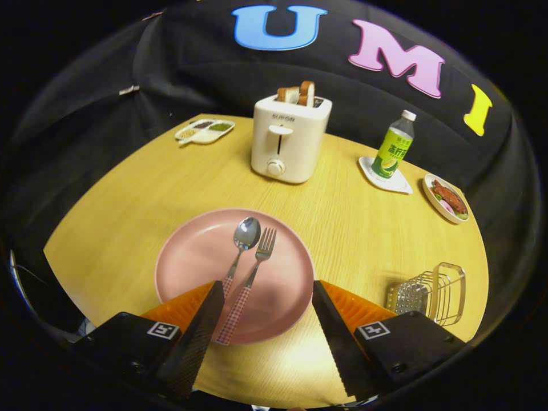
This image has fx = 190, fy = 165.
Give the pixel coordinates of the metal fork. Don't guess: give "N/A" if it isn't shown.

x=256, y=268

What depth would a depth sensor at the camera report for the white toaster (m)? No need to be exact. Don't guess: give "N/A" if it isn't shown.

Around 0.29 m.

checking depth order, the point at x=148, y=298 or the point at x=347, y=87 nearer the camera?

That would be the point at x=148, y=298.

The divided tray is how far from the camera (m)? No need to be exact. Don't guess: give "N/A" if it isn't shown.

0.49 m, roughly.

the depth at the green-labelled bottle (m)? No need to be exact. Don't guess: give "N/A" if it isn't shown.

I'd estimate 0.33 m.

